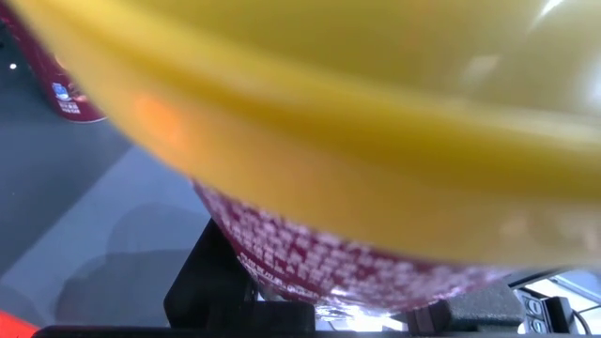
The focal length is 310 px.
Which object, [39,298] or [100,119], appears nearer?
[39,298]

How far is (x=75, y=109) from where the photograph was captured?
0.310m

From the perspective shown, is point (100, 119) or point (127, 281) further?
point (100, 119)

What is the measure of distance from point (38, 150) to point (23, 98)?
0.082 meters

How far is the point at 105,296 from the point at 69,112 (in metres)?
0.194

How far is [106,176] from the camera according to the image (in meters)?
0.296

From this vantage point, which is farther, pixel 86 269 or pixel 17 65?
pixel 17 65

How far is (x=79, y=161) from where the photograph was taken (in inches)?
11.77

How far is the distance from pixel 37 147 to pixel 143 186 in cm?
10.9

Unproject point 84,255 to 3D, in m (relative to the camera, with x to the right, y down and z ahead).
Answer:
(-0.173, 0.067, 0.248)

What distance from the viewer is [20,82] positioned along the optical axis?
0.341 meters

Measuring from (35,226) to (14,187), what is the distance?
48mm

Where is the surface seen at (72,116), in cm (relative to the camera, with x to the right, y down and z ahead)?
(-23.4, -5.8, 31.7)

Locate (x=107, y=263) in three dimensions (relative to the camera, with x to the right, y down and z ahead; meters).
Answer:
(-0.155, 0.073, 0.248)

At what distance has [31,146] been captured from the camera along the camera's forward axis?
11.63 inches

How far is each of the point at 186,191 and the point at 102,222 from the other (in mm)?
76

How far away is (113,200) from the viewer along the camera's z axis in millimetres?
283

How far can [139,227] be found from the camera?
27.4 centimetres

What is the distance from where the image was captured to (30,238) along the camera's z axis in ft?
0.806

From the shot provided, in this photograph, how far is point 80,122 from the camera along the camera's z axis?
1.069ft

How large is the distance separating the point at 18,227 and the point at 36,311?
75 mm
